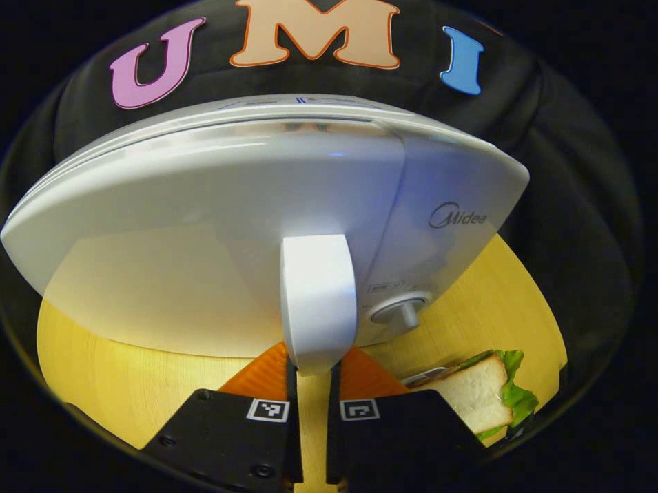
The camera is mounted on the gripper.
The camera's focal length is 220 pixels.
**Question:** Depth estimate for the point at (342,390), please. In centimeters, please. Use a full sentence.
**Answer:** Seen from the camera, the point at (342,390) lies at a depth of 7.8 cm.

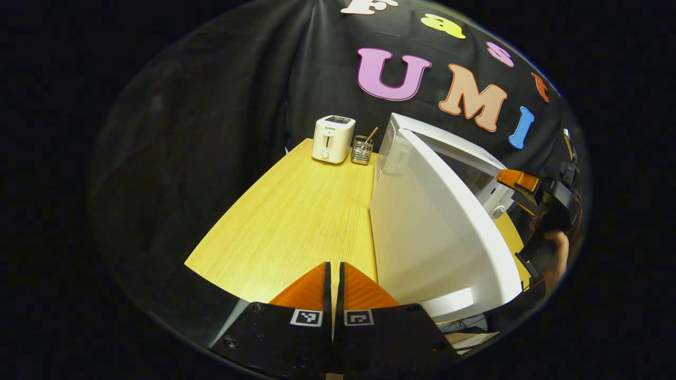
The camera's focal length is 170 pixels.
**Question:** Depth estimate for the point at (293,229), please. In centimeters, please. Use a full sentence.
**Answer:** Seen from the camera, the point at (293,229) lies at a depth of 35.8 cm.

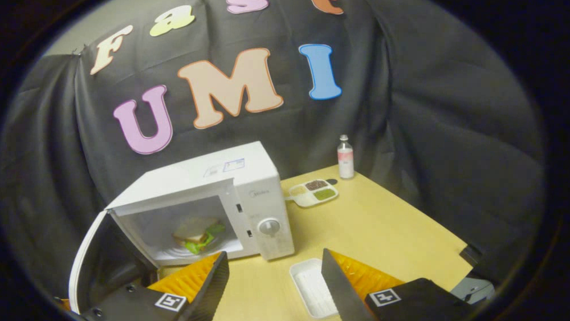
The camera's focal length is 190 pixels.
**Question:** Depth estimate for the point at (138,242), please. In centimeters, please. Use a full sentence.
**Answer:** Seen from the camera, the point at (138,242) lies at a depth of 30.7 cm.

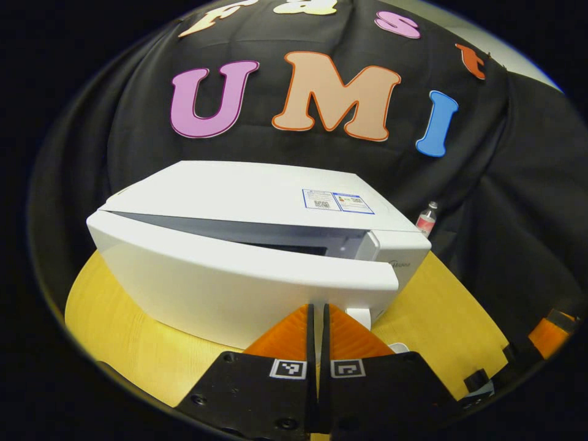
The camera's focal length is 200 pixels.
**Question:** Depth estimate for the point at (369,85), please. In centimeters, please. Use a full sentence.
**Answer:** Seen from the camera, the point at (369,85) lies at a depth of 40.7 cm.

